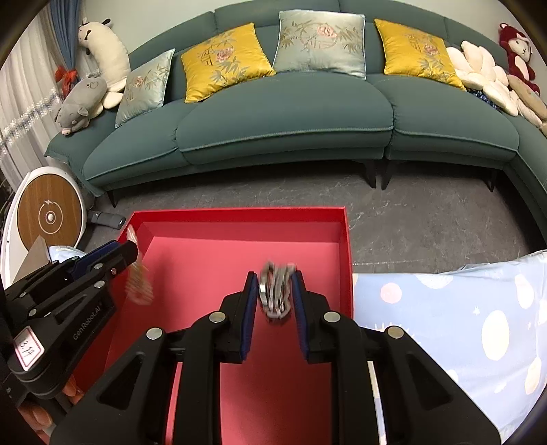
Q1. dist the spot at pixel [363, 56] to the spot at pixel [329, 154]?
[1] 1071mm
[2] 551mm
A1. 2

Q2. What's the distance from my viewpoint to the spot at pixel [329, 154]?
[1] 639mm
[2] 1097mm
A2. 1

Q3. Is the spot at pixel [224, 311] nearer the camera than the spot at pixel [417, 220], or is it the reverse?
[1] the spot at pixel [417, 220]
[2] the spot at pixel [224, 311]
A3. 2

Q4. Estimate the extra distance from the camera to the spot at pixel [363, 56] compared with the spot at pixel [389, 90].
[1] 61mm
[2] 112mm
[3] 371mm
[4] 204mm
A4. 2

